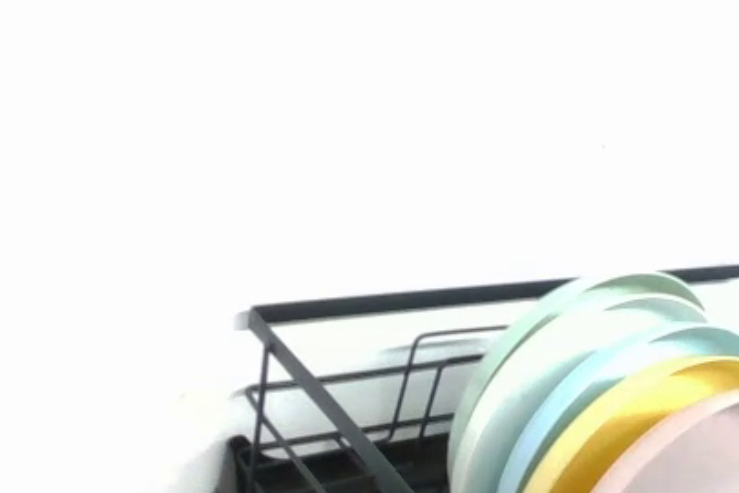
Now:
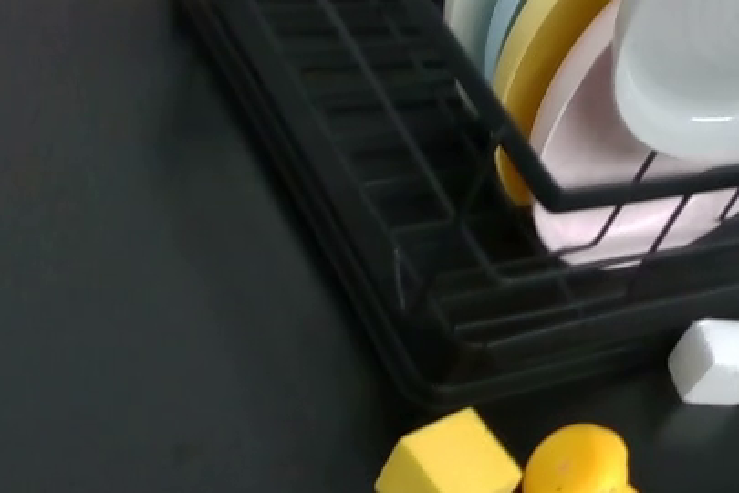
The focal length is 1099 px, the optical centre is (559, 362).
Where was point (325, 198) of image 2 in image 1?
out of view
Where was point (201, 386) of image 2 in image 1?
out of view
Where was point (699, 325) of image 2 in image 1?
out of view
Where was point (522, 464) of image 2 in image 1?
out of view
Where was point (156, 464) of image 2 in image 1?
out of view
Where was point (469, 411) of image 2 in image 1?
out of view
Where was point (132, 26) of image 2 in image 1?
out of view
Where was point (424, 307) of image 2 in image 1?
out of view
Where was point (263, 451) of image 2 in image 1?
out of view
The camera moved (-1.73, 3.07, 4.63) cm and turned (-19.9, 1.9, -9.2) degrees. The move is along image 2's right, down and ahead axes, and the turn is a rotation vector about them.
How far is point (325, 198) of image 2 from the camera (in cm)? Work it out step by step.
Same point in image 1: out of view, so can't triangulate
Estimated depth ≈ 50.8 cm
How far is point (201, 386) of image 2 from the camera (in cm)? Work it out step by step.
Same point in image 1: out of view, so can't triangulate
Estimated depth ≈ 43.8 cm
